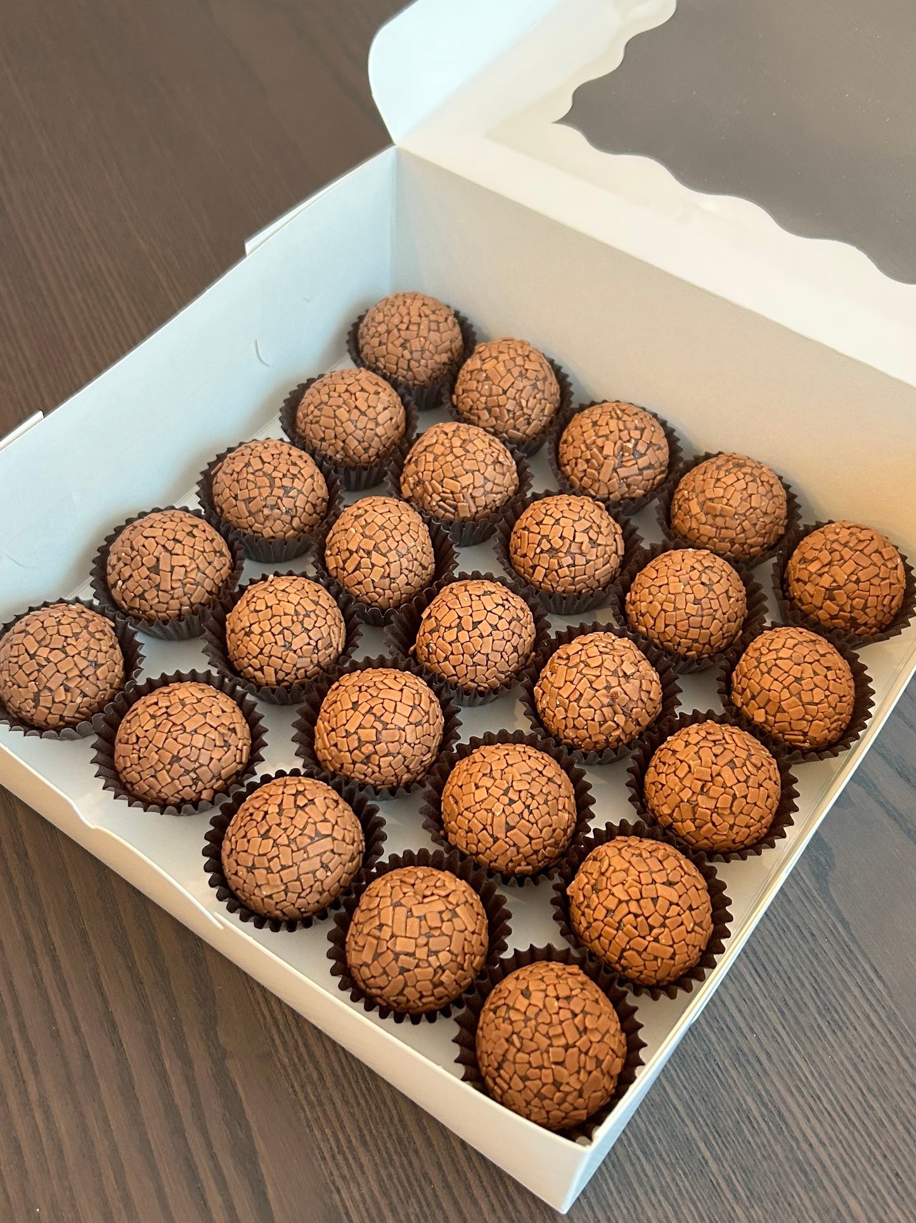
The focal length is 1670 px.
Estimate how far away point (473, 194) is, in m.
0.453
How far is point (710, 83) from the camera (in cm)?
45.9
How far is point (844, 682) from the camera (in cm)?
38.7
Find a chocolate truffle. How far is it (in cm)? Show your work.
Pixel: (551, 1045)
Endpoints: (530, 964), (570, 1125)
Size in the image = √((570 − 530)² + (1125 − 964)²) = 166 px
True size ≈ 3.3 cm
Depth = focal length × true size ÷ size in the image = 1670 × 3.3 ÷ 166 = 33.2 cm
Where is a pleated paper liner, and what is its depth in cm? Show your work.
Pixel: (608, 992)
Endpoints: (473, 992), (642, 1063)
Size in the image = √((642 − 473)² + (1063 − 992)²) = 183 px
True size ≈ 3.8 cm
Depth = focal length × true size ÷ size in the image = 1670 × 3.8 ÷ 183 = 34.7 cm
